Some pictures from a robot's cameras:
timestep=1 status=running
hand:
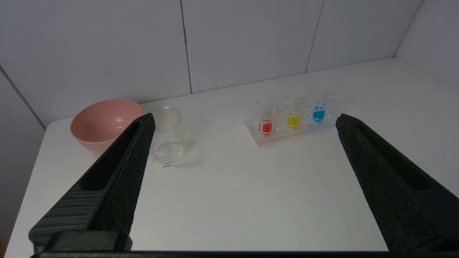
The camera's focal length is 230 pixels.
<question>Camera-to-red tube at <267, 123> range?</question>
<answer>0.514 meters.</answer>
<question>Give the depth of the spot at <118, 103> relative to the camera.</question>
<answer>0.554 meters.</answer>
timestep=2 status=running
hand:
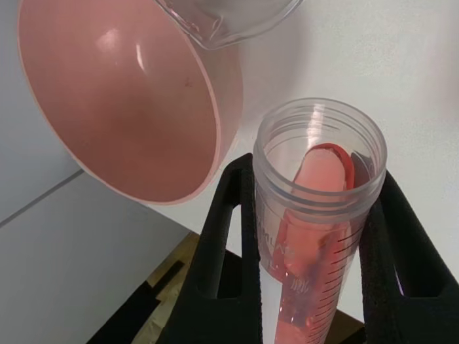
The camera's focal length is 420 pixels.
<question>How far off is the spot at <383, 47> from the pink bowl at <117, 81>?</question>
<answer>0.187 meters.</answer>
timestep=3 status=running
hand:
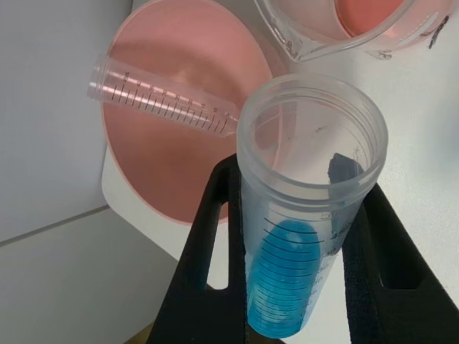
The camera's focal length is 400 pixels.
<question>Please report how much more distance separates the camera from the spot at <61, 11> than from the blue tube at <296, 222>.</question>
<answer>0.218 meters.</answer>
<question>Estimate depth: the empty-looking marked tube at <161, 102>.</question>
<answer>0.276 meters.</answer>
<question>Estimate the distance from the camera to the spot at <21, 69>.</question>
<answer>0.310 meters.</answer>
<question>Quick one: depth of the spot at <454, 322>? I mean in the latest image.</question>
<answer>0.068 meters.</answer>
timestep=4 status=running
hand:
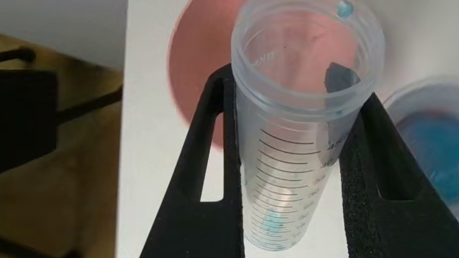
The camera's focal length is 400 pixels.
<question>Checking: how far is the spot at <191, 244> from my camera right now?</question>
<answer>0.075 meters.</answer>
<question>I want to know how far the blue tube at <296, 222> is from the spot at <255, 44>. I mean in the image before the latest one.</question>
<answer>0.146 meters.</answer>
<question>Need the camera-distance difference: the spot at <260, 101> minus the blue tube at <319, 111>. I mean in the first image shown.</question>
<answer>0.095 meters.</answer>
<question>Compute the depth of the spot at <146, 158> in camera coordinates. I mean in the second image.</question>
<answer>0.314 meters.</answer>
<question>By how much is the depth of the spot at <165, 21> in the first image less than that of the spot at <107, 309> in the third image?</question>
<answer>0.085 meters.</answer>
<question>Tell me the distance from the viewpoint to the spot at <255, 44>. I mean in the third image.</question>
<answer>0.217 meters.</answer>
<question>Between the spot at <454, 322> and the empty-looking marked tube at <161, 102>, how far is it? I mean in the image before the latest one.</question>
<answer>0.237 meters.</answer>
